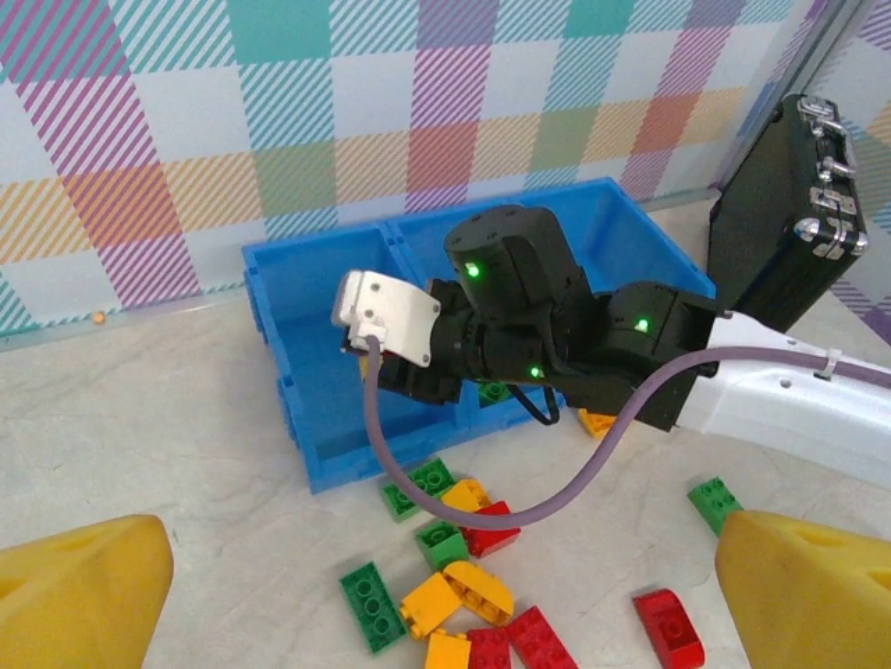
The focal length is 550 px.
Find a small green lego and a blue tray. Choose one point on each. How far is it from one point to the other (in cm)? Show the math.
Small green lego: at (713, 501), depth ≈ 53.0 cm
Blue tray: at (293, 275), depth ≈ 58.3 cm
Difference across the image ≈ 48.0 cm
Depth difference = 58.3 - 53.0 = 5.3 cm
Straight-line distance = √(difference across the image² + depth difference²) = √(48.0² + 5.3²) = 48.3 cm
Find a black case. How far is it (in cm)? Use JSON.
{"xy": [787, 233], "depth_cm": 52.8}
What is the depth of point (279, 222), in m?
0.638
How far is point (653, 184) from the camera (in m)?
0.873
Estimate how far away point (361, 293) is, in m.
0.384
